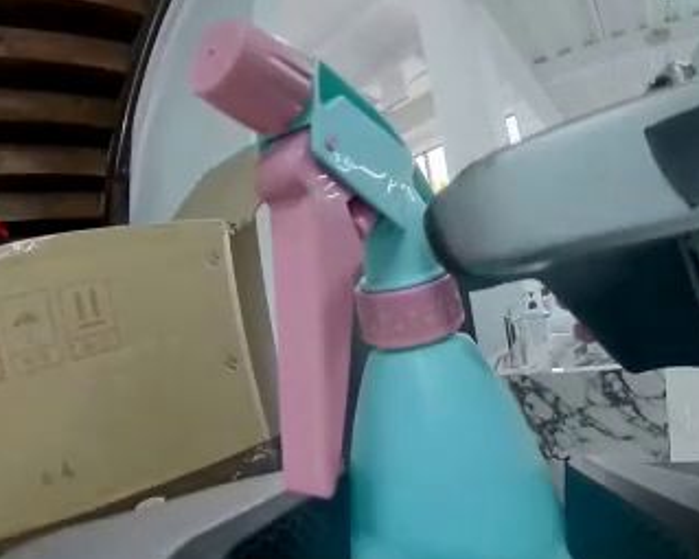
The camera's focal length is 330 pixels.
whether the spot at pixel (608, 277) is farther from the viewer than the spot at pixel (244, 417)
[1] Yes
[2] No
Answer:
[2]
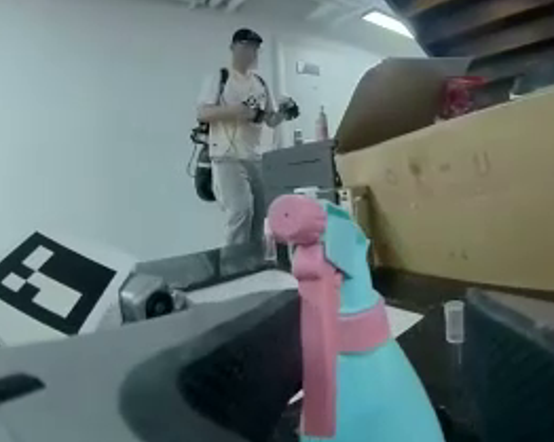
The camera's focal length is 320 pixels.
whether the spot at pixel (330, 176) is farther from the viewer than the spot at pixel (356, 20)
[1] Yes
[2] No
Answer:
[2]
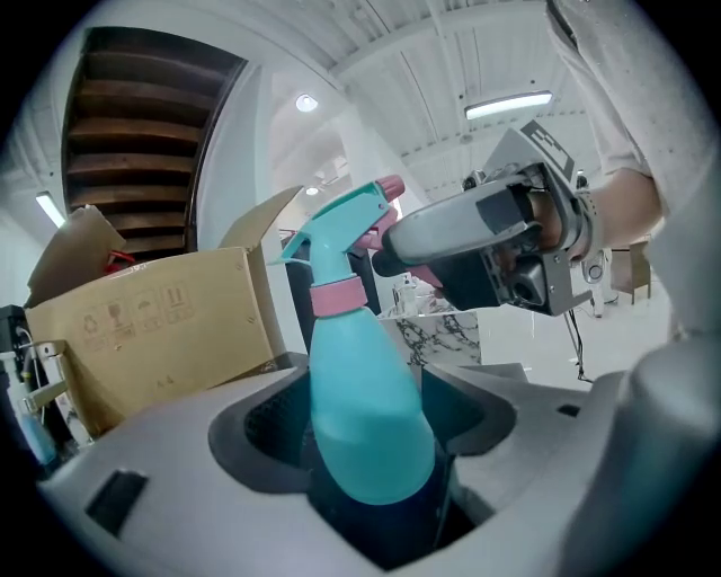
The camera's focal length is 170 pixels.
whether the spot at pixel (205, 318) is farther from the viewer than the spot at pixel (245, 195)
[1] Yes
[2] No
Answer:
[2]
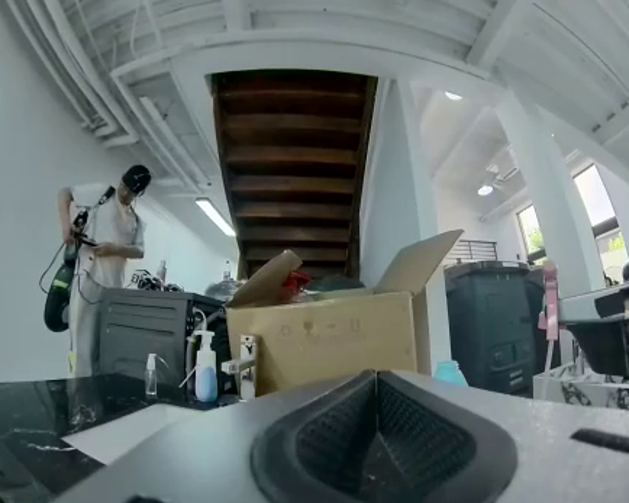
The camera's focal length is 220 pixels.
whether the staircase at pixel (293, 161) is farther from the viewer than the spot at pixel (271, 323)
[1] No
[2] Yes
Answer:
[2]
